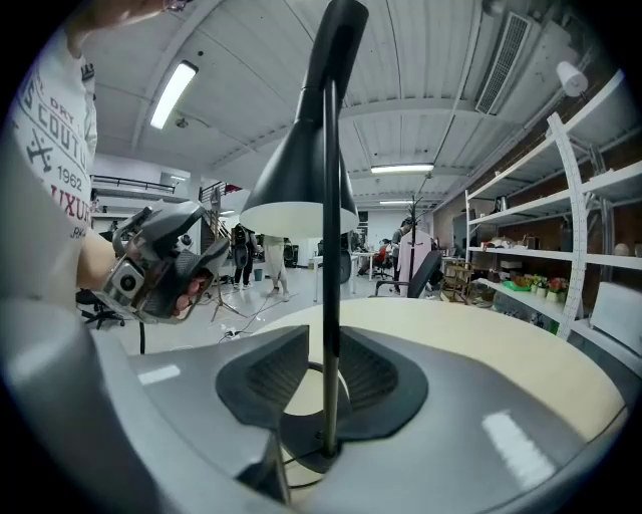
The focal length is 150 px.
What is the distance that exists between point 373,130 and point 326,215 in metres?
2.820

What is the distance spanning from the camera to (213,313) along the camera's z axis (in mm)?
1767

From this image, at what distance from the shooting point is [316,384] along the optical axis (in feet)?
0.720

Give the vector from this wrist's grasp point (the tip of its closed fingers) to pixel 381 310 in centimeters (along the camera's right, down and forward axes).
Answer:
(22.9, 17.2, 45.4)

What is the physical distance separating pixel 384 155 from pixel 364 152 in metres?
0.459

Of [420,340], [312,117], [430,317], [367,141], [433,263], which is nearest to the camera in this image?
[312,117]

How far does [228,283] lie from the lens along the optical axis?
319.9cm

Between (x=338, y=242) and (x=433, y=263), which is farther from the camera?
(x=433, y=263)

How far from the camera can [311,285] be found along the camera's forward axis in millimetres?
3387

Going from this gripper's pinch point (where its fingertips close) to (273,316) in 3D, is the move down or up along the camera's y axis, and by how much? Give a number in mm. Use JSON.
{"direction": "down", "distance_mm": 808}

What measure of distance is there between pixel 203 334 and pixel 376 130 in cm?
368.3

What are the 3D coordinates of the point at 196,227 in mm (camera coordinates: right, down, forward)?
(-3051, -633, 2880)

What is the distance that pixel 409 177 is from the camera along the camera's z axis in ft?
11.328

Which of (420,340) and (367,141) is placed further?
(367,141)

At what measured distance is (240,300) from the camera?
233.8 cm

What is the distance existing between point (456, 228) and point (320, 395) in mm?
4070

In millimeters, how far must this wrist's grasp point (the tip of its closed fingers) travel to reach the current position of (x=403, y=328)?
447

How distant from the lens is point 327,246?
87mm

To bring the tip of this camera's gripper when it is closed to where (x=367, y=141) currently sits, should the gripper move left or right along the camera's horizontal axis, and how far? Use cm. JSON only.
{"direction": "right", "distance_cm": 75.3}

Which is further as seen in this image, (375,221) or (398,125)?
(375,221)

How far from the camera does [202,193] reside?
6599mm

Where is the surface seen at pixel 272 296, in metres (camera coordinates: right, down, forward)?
(-0.983, 0.779, 2.631)

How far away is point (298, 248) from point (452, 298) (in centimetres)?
430.0

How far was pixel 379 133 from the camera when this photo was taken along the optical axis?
6.585 ft

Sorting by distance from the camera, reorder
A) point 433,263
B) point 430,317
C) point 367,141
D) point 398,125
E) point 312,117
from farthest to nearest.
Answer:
point 367,141 > point 398,125 > point 433,263 > point 430,317 > point 312,117

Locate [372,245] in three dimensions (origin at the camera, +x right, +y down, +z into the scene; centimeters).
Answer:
(150.1, -28.4, 471.6)

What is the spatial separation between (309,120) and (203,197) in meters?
9.793
